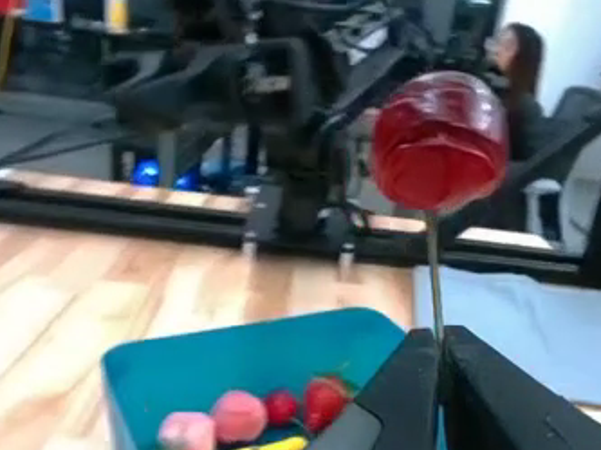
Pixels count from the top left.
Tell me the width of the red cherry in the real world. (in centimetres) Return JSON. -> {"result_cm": 2.3}
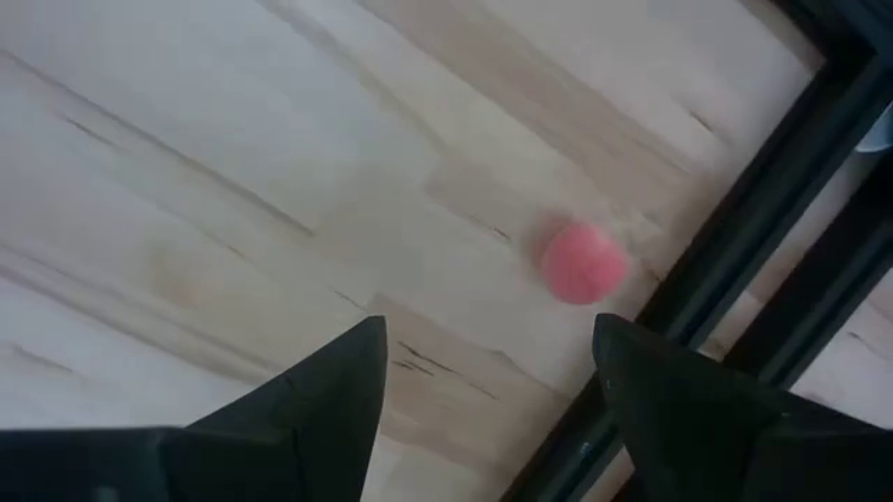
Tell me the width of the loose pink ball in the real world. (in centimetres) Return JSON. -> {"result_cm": 3.5}
